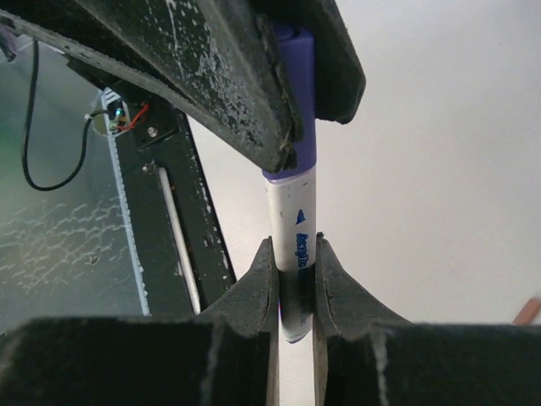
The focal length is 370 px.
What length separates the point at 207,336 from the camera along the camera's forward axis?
0.034 metres

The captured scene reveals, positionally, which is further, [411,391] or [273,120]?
[273,120]

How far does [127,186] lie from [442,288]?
0.441m

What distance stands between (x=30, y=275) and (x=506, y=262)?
24.91 inches

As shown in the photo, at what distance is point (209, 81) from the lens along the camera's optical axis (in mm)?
70

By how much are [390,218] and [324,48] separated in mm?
362

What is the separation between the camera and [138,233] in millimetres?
519

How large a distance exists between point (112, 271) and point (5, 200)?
0.266 m

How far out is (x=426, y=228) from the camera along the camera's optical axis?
0.388 meters

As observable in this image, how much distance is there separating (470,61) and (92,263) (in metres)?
0.565

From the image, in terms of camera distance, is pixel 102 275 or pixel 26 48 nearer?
pixel 102 275

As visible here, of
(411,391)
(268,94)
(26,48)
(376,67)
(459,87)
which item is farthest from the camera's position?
(26,48)

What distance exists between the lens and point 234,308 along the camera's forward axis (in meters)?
0.081

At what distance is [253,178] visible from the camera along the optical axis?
48.4cm

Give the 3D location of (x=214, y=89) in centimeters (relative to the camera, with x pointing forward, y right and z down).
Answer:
(7.0, -1.0, -2.1)

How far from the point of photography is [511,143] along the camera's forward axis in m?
0.380

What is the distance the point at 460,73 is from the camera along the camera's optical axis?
1.386ft

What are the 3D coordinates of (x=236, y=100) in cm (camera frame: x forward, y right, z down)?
(6.9, -0.6, -1.9)

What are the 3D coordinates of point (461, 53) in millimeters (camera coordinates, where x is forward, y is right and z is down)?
(429, 235, -185)

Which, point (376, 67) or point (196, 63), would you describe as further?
point (376, 67)

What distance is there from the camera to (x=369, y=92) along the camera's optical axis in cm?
45.9

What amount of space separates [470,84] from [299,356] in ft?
1.454

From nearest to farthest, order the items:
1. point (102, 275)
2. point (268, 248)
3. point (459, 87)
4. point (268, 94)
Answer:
1. point (268, 94)
2. point (268, 248)
3. point (459, 87)
4. point (102, 275)
